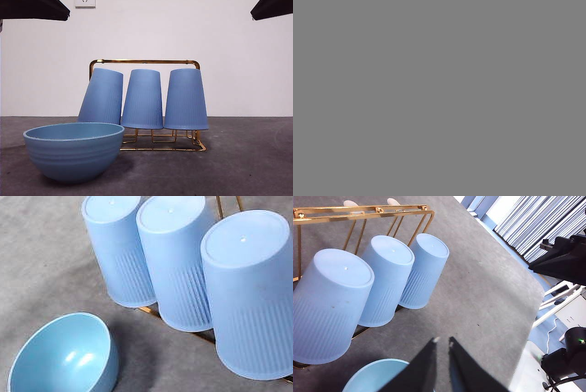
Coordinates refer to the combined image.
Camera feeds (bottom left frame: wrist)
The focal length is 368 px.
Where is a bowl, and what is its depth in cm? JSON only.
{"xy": [62, 367], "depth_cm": 42.2}
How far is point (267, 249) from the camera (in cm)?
22.3
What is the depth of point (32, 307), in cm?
54.2
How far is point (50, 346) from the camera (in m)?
0.417
